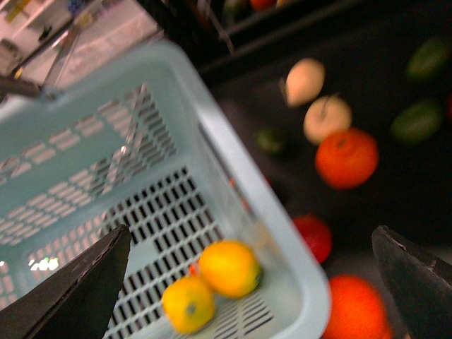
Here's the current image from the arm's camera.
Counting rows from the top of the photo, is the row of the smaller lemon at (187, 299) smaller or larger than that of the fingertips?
Larger
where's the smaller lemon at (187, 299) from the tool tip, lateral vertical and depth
Left 0.050 m, then down 0.203 m, then forward 0.119 m
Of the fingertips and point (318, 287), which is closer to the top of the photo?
The fingertips
